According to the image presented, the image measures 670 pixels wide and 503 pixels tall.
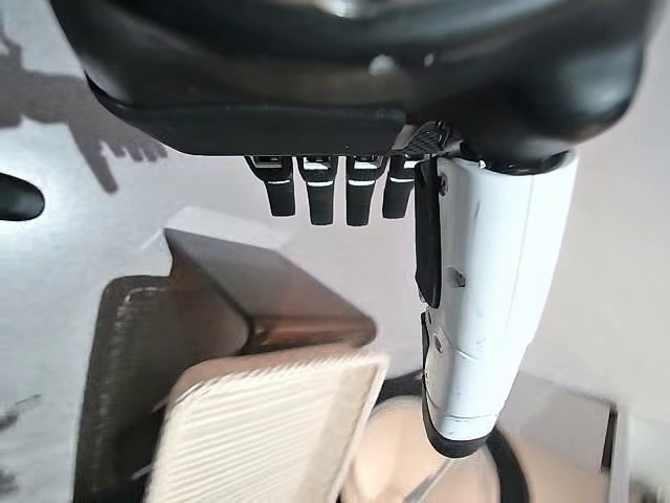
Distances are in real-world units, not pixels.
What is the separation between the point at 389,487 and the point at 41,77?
32.03 inches

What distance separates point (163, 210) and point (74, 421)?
341 millimetres

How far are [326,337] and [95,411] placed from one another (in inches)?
15.27

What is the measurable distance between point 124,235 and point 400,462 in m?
0.620

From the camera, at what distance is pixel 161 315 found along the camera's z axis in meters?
0.563

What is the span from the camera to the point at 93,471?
530 mm

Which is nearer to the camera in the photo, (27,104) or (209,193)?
(27,104)

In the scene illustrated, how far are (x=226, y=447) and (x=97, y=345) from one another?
275mm

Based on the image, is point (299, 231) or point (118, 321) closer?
point (118, 321)

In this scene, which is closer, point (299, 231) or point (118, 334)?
point (118, 334)

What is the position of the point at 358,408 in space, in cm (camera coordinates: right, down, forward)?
(1.9, 23.5, 49.7)

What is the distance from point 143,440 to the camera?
1.573 ft

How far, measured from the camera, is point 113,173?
0.488 meters

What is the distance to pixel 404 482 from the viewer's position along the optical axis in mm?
619

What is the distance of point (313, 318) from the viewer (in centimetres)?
44.3

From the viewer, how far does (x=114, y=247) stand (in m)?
0.500

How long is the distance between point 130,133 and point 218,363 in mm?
375

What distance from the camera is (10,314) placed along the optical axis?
0.426 m

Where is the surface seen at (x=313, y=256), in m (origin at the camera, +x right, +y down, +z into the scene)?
(-0.076, 0.021, 0.808)

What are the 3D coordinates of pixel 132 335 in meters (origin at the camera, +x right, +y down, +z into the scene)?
(-0.337, 0.139, 0.534)

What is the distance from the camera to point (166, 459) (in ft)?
1.041
